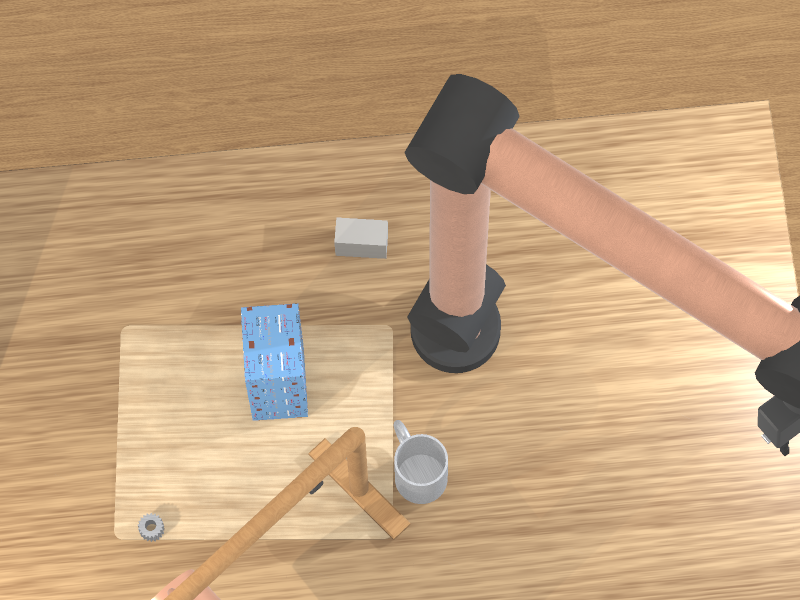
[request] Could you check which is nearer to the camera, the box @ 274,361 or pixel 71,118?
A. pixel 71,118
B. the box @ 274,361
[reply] B. the box @ 274,361
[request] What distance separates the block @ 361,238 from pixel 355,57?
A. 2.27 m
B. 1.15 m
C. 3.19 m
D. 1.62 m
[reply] B. 1.15 m
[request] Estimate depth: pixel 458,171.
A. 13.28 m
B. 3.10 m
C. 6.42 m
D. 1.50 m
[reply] B. 3.10 m
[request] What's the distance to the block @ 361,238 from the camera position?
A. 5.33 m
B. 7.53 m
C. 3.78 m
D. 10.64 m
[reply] C. 3.78 m
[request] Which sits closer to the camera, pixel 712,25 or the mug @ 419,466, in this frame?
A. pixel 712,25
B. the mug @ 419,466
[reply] B. the mug @ 419,466
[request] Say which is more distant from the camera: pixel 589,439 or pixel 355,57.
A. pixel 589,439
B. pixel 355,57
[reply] B. pixel 355,57
